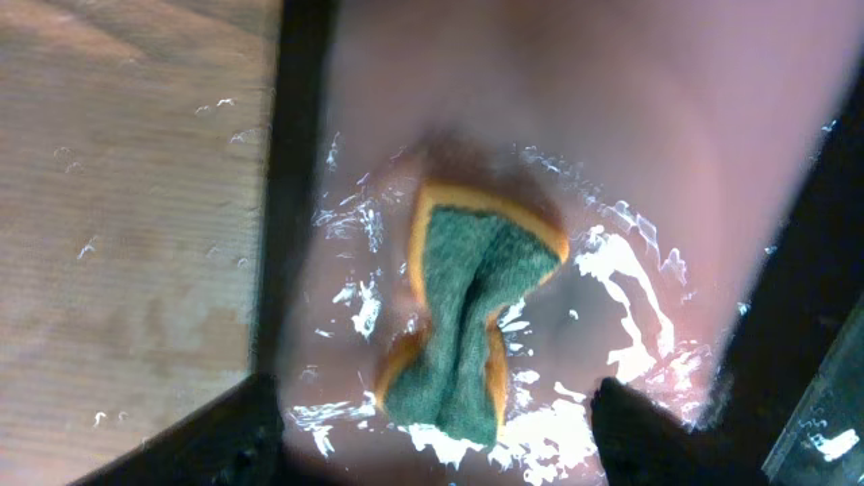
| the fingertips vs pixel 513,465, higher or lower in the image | Higher. |
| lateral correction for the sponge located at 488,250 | Right. |
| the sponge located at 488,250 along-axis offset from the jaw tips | 2.2 inches. |
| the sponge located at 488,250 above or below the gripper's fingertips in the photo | Above. |
